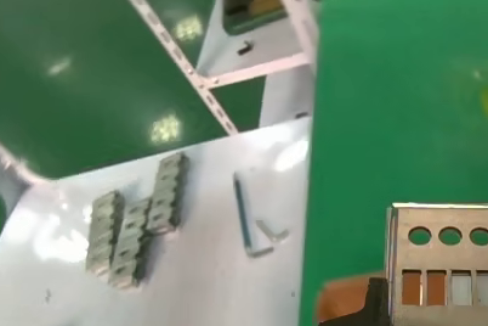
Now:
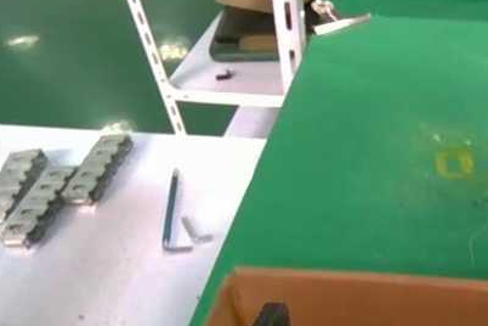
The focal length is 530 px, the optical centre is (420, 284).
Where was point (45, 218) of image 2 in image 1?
[141, 254]
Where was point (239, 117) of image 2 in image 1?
[270, 85]
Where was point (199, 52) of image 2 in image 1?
[215, 31]
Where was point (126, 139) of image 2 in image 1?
[182, 156]
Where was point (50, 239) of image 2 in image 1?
[151, 272]
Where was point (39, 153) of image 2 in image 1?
[116, 194]
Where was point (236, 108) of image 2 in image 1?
[264, 79]
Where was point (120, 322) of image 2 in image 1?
out of view
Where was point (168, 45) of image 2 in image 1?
[181, 26]
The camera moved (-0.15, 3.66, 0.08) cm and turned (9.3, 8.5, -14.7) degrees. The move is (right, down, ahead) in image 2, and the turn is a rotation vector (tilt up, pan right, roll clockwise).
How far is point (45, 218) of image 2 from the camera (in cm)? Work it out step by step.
Same point in image 1: (141, 254)
Lens distortion: small
Without the rotation = (141, 254) rotated by (-9.3, -8.5, 14.7) degrees = (42, 254)
Disparity in y = 254 - 218 = 36 px
Pixels from centre = 254 - 284 = -30 px
Depth = (focal length × move down - pixels from centre × move ahead) / disparity = (530 × 3.66 - (-30) × 0.08) / 36 = (1939.8 - (-2.4)) / 36 = 1942.2 / 36 = 54.0 cm
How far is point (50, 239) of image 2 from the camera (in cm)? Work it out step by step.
Same point in image 1: (151, 272)
Lens distortion: small
Without the rotation = (151, 272) rotated by (-9.3, -8.5, 14.7) degrees = (46, 275)
Disparity in y = 275 - 239 = 36 px
Pixels from centre = 275 - 284 = -9 px
Depth = (focal length × move down - pixels from centre × move ahead) / disparity = (530 × 3.66 - (-9) × 0.08) / 36 = (1939.8 - (-0.72)) / 36 = 1940.52 / 36 = 53.9 cm
